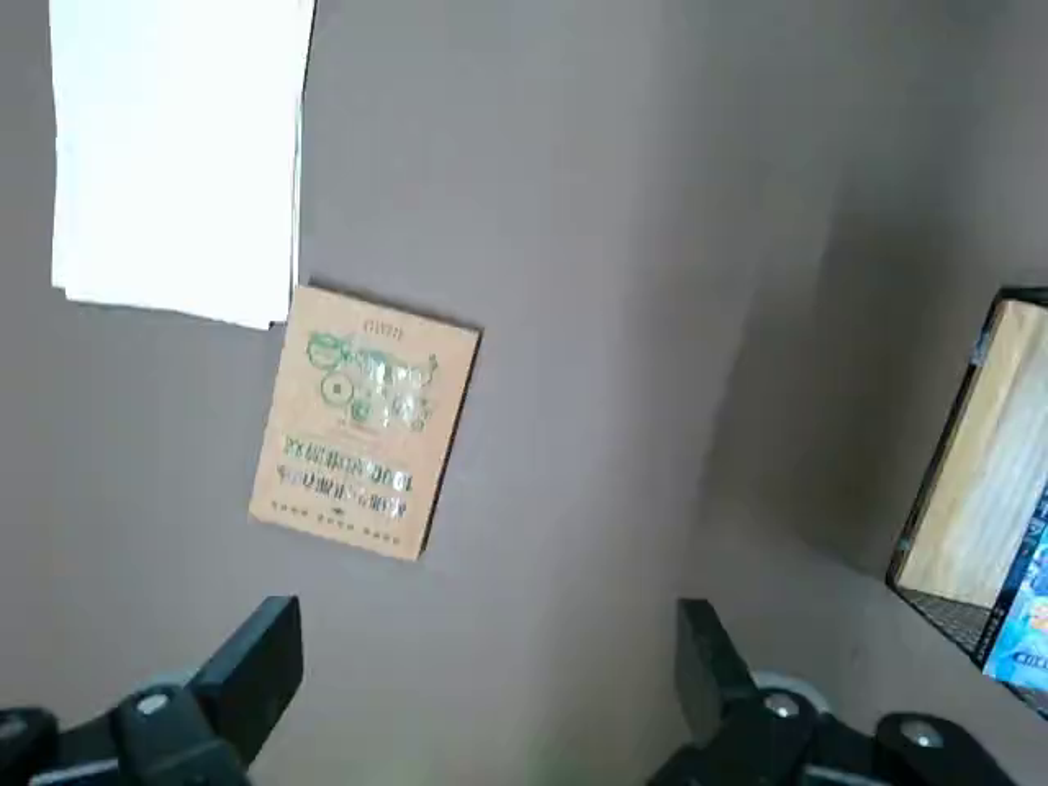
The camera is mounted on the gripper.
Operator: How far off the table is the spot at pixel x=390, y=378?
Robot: Around 0.6 in
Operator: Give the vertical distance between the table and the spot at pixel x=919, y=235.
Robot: Around 0.0 in
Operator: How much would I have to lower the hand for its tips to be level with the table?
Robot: Around 17.5 in
